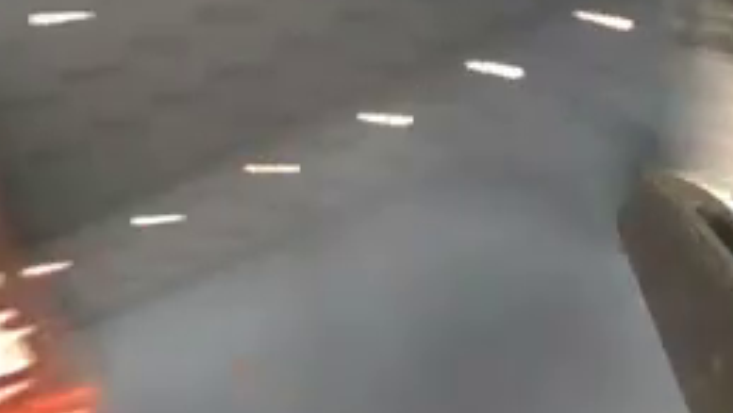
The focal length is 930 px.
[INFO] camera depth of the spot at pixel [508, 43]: 15.5 in
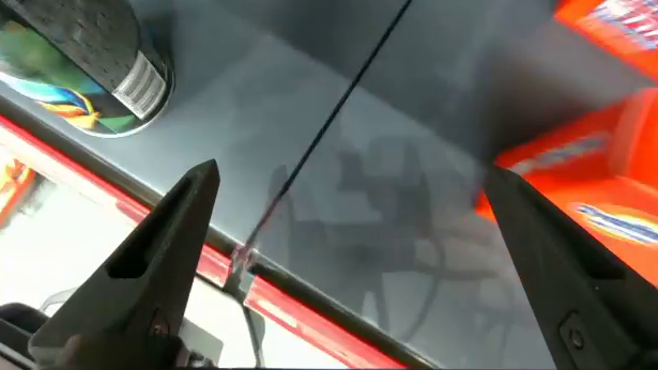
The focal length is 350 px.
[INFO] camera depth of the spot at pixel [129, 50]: 6.4 in
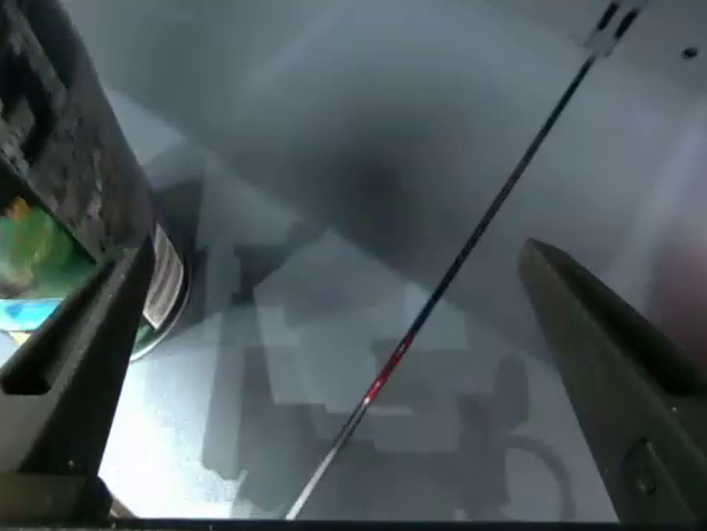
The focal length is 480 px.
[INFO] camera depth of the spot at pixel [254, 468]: 6.5 in
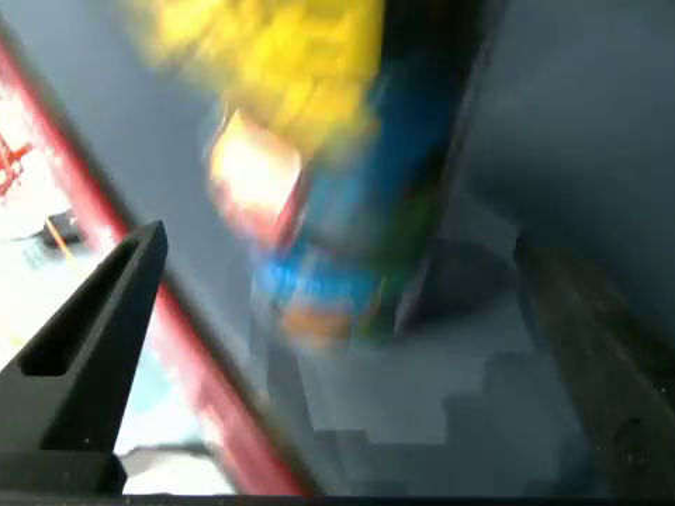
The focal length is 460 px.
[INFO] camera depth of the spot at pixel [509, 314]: 7.4 in
